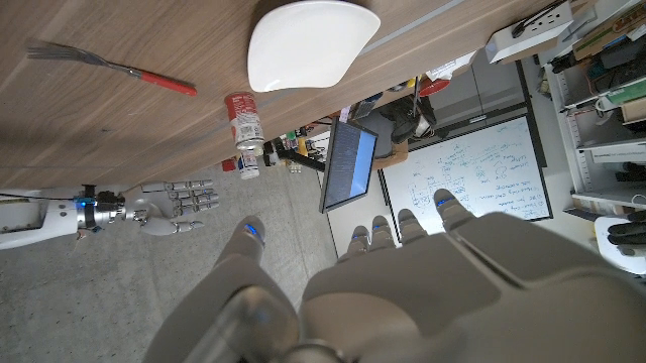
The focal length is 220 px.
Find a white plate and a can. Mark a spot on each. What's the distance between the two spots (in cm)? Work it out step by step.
White plate: pixel (310, 36), depth ≈ 36.6 cm
Can: pixel (240, 104), depth ≈ 48.7 cm
Difference in the image plane ≈ 16.9 cm
Depth difference = 48.7 − 36.6 = 12.1 cm
Straight-line distance = √(difference in the image plane² + depth difference²) = √(16.9² + 12.1²) = 20.8 cm
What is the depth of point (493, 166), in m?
1.902
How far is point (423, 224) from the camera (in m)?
2.163
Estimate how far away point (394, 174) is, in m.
2.197
